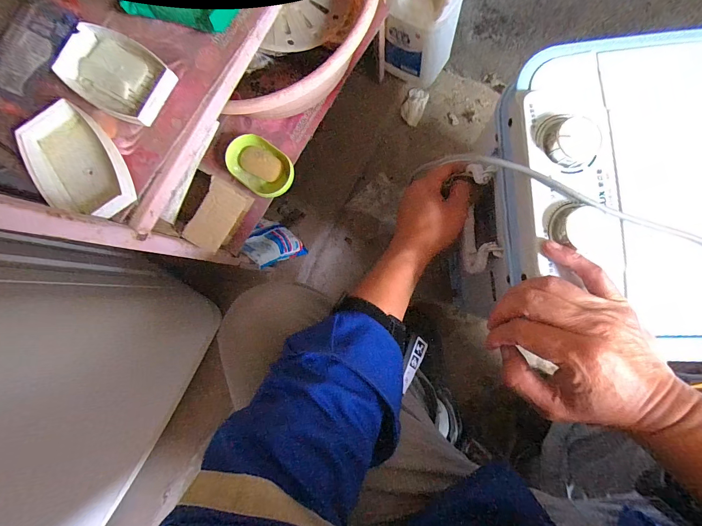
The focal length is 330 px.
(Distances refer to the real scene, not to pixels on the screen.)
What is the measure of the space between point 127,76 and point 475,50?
69.2 centimetres

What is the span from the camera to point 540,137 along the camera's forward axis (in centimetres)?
30.1

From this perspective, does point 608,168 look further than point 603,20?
No

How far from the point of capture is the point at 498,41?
2.152 feet

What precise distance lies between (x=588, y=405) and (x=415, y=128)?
71.4 centimetres

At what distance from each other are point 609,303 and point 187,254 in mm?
442

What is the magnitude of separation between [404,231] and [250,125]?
1.088ft

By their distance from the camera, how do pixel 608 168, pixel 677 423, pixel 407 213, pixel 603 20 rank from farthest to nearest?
1. pixel 603 20
2. pixel 407 213
3. pixel 608 168
4. pixel 677 423

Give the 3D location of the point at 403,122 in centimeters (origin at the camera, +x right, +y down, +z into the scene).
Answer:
(13.0, -34.7, 80.1)

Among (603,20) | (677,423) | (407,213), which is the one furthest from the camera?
(603,20)

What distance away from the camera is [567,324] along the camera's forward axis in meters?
0.254

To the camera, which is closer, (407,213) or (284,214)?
(407,213)

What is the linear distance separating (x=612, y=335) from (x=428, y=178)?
0.788 feet

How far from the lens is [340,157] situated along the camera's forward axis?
76.4cm

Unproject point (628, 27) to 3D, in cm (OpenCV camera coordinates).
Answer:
(43.0, -36.4, 50.3)

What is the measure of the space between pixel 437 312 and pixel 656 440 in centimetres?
53.1

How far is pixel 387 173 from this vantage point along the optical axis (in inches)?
31.38

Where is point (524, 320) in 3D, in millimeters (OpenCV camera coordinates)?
(146, 49, 274)

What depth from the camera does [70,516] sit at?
528 millimetres

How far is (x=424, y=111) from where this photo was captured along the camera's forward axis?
81.0 centimetres

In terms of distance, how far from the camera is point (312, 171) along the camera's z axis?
748 millimetres

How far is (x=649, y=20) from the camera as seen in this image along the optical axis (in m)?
0.483

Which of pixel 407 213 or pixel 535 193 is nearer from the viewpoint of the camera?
pixel 535 193
